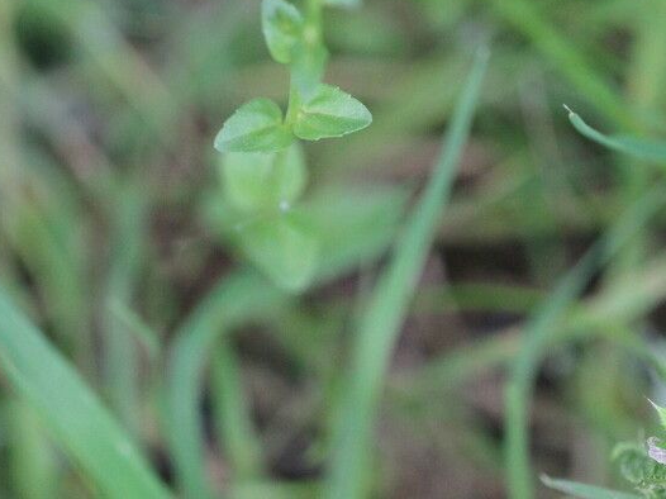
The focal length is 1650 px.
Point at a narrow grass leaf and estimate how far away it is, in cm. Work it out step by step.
Position in the image: (546, 334)
Edge pixels: (510, 494), (657, 190)
Apparent span = sqrt((657 - 510)^2 + (494 - 190)^2) = 338 px
Physical span: about 4.5 cm
Distance from the camera = focal length * physical span / apparent span = 1650 * 4.5 / 338 = 22.0 cm
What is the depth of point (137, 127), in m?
0.261
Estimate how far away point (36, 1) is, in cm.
26.2
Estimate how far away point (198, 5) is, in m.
0.269
